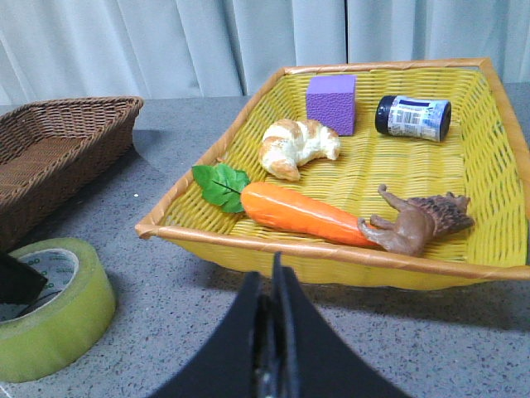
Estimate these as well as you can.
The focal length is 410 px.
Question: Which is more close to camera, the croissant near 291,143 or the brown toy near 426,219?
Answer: The brown toy

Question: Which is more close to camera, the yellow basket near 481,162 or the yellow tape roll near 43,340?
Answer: The yellow tape roll

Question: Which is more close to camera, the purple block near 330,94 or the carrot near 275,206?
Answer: The carrot

